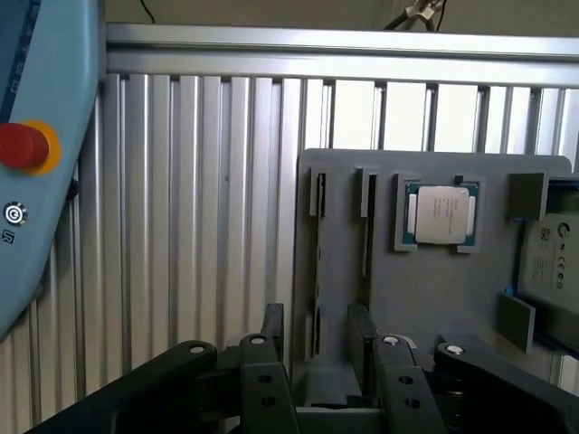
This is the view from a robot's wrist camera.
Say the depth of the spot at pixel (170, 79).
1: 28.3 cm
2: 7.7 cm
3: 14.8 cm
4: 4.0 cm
1
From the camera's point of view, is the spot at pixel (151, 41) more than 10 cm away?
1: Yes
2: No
1
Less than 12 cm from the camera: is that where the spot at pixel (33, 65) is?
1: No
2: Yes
1
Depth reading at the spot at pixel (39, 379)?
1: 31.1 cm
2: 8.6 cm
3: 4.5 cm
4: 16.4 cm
1
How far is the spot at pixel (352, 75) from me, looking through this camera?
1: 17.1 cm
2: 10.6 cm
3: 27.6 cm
3
